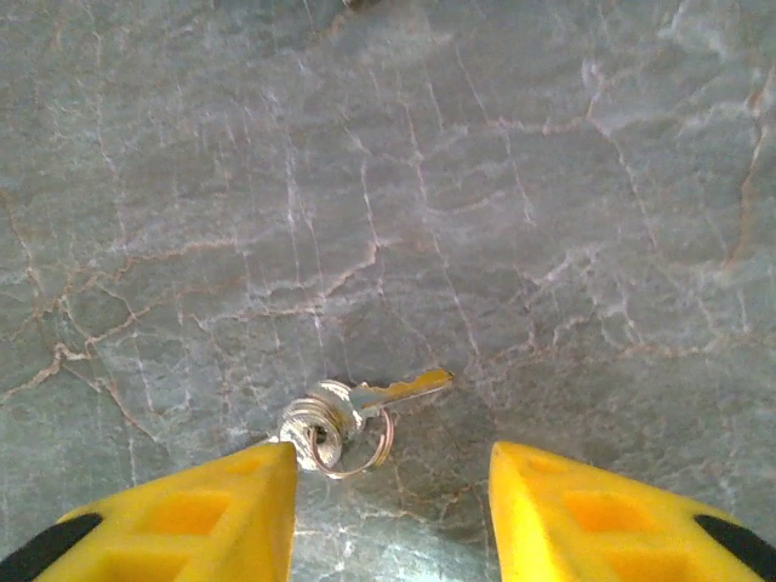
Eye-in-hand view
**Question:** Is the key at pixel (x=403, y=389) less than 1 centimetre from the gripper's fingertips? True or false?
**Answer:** False

